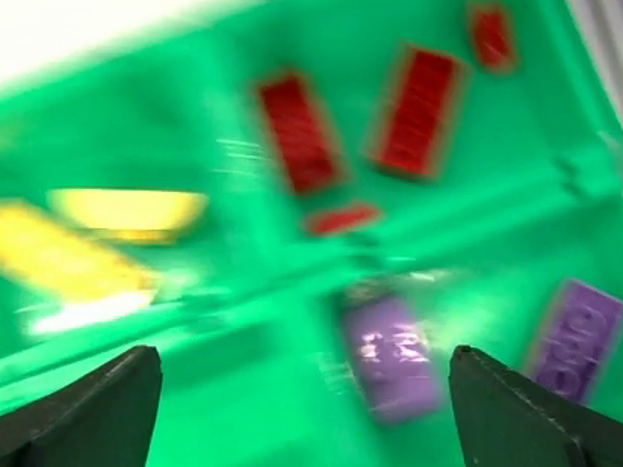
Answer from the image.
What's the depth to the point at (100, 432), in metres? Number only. 0.107
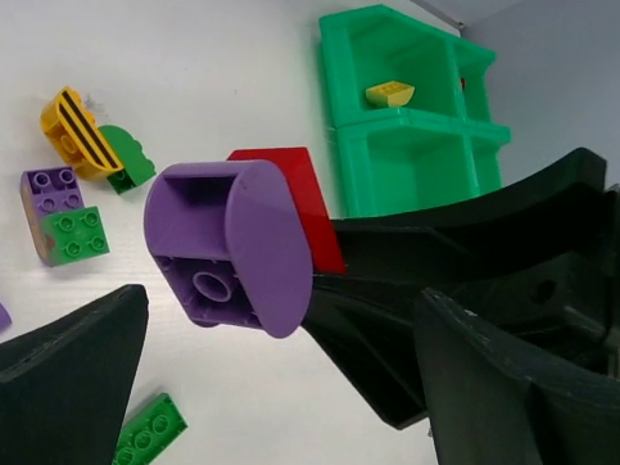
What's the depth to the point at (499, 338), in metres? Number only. 0.103
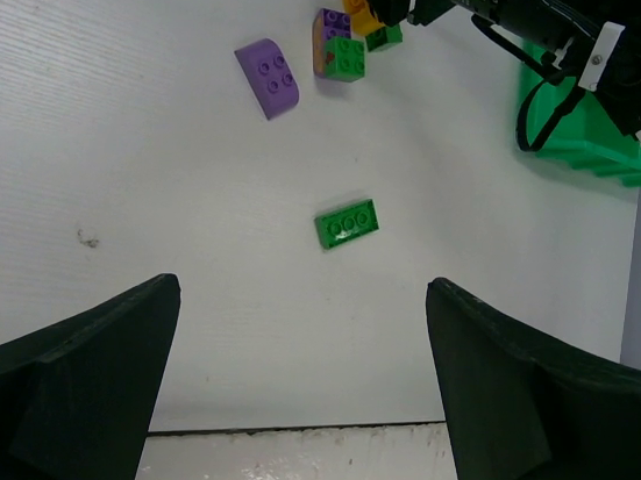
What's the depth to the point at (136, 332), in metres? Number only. 0.115
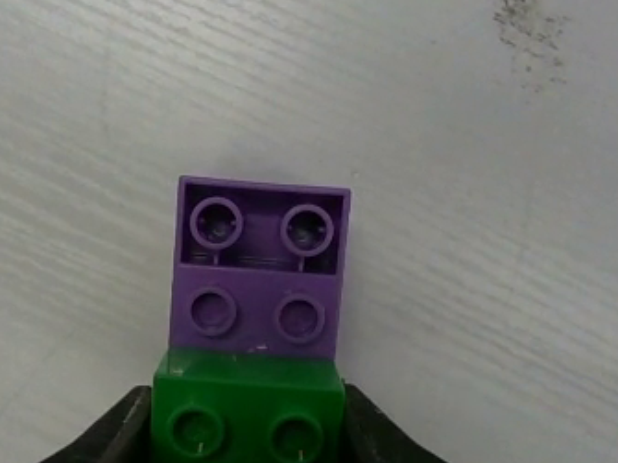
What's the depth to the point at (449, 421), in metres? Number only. 0.163
